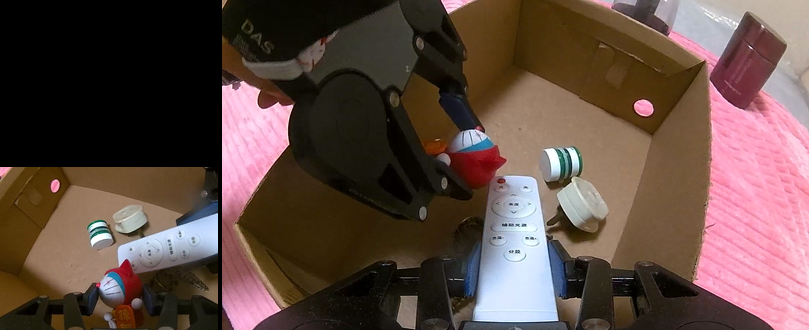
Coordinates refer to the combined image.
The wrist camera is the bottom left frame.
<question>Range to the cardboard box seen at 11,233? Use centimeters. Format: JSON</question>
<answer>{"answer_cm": 19.0}</answer>
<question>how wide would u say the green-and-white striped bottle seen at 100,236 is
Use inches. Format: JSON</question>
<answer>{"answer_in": 1.2}</answer>
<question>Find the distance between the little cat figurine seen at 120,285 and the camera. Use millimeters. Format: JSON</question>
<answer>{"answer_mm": 133}</answer>
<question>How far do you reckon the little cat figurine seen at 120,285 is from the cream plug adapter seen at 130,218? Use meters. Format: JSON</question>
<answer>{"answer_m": 0.092}</answer>
